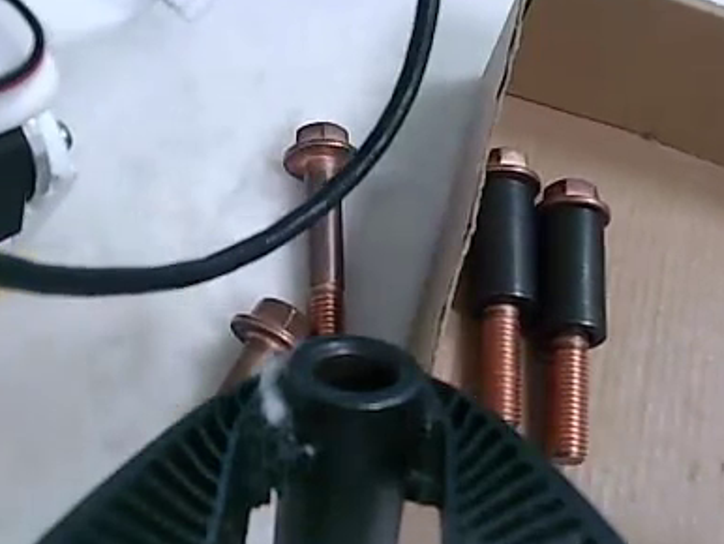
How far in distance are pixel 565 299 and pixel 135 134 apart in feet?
0.402

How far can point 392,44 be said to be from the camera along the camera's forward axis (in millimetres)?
264

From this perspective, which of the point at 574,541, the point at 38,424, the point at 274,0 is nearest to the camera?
the point at 574,541

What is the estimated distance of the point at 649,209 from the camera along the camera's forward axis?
0.246 m

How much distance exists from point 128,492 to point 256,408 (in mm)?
23

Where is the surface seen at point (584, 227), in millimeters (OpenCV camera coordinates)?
(57, -11, 217)

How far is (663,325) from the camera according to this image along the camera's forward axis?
228 millimetres

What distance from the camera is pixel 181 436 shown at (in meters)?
0.114

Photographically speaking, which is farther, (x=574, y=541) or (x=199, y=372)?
(x=199, y=372)

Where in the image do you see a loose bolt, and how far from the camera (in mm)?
(321, 248), 212 mm

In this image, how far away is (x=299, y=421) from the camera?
11.5cm

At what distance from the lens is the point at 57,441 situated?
0.188 metres

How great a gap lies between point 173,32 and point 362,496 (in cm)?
17.6

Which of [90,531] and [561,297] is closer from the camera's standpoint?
[90,531]

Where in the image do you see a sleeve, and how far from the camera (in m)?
(329, 529), 0.120 m

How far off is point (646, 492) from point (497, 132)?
0.359 ft

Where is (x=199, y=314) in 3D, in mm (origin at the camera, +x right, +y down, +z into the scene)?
(-40, 10, 208)

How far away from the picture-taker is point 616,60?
237 millimetres

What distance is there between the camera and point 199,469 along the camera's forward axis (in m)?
0.107
